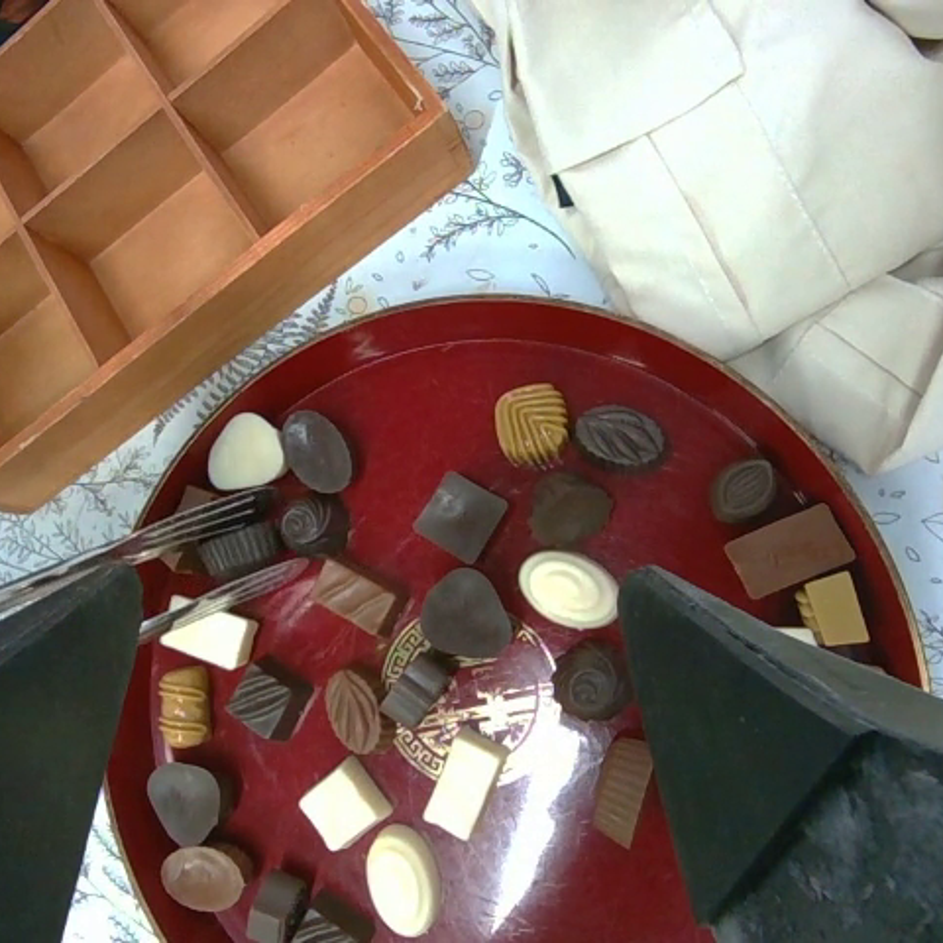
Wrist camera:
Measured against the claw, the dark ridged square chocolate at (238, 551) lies left.
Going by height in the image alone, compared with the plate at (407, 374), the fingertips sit lower.
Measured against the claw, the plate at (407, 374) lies right.
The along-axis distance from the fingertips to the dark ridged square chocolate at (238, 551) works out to 0.116 metres.
